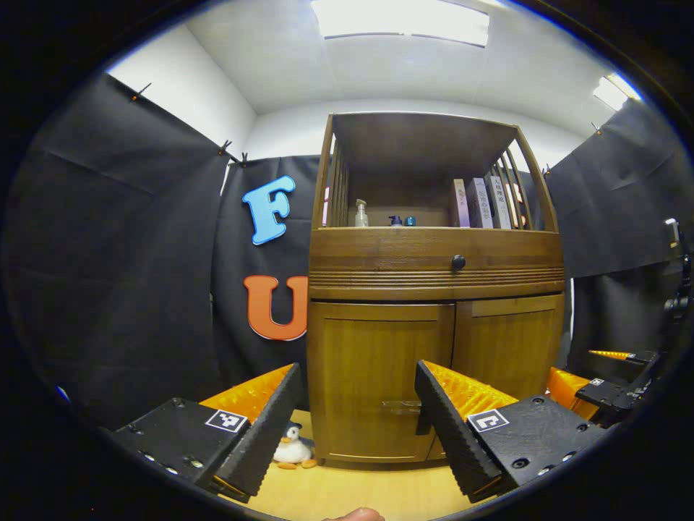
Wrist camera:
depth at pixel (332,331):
15.4 in
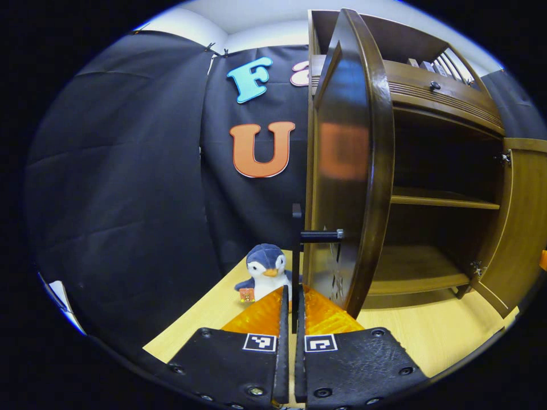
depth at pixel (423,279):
13.8 in
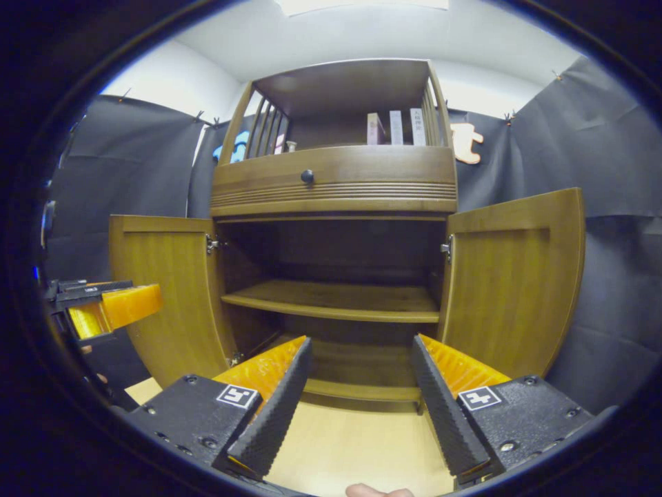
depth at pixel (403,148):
14.3 in
